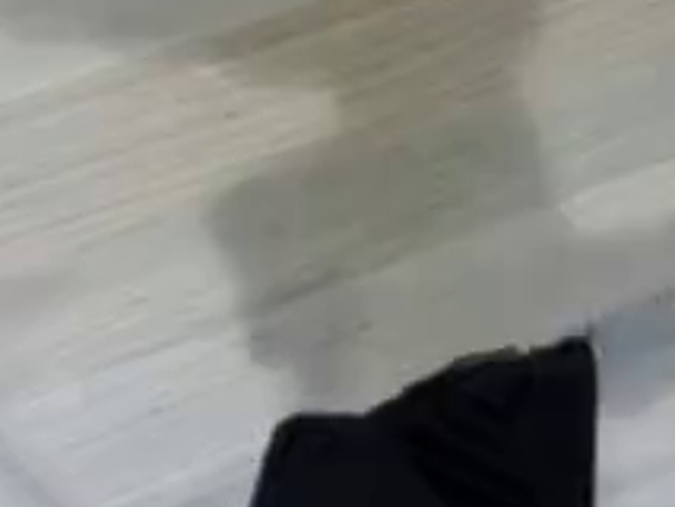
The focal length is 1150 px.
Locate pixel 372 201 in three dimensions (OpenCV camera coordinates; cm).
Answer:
(1.3, -1.8, 40.8)

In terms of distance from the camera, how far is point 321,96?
0.40 meters

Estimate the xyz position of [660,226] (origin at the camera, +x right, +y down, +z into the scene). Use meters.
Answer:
(0.118, -0.010, 0.413)

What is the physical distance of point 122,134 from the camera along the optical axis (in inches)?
15.81

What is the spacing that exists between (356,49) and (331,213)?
2.23 inches

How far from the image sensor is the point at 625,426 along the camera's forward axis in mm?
422

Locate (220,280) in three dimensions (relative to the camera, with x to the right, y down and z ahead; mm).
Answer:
(-38, 9, 409)

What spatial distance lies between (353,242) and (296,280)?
0.02 metres

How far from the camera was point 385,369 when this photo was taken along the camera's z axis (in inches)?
16.36

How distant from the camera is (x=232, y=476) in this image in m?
0.42

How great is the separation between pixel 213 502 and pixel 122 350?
0.202 ft

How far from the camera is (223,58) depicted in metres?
0.40

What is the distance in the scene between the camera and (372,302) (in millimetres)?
412

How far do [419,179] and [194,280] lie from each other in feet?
0.27

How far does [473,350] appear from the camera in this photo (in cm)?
41.4

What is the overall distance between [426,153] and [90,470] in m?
0.16

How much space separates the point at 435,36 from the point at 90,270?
0.14 metres

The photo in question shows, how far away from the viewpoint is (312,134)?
0.40 meters
